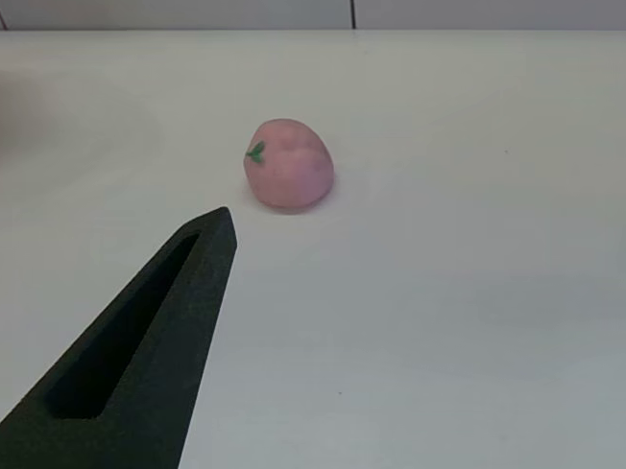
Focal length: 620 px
Question: What is the distance between the camera and the peach at (287, 162)?
Answer: approx. 41.6 cm

Question: Measure the spot at pixel (578, 364) to the peach at (287, 162), straight line.
Answer: approx. 22.2 cm

Question: Need depth of the spot at pixel (389, 255) from the camera.
Answer: approx. 38.4 cm

